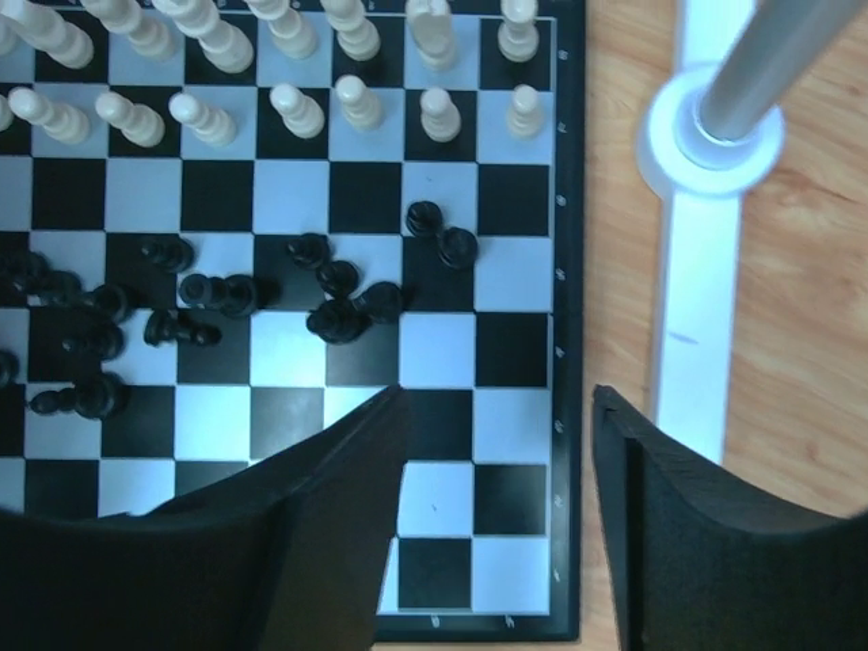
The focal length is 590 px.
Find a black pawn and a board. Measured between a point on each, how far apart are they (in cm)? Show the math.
Black pawn: pixel (170, 254), depth ≈ 23.7 cm
Board: pixel (482, 349), depth ≈ 25.0 cm
Gap in the image plane ≈ 13.3 cm
Depth gap = 25.0 - 23.7 = 1.3 cm
Straight-line distance = √(gap in the image plane² + depth gap²) = √(13.3² + 1.3²) = 13.4 cm
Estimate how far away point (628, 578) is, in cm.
9.0
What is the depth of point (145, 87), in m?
0.248
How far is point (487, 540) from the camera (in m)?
0.249
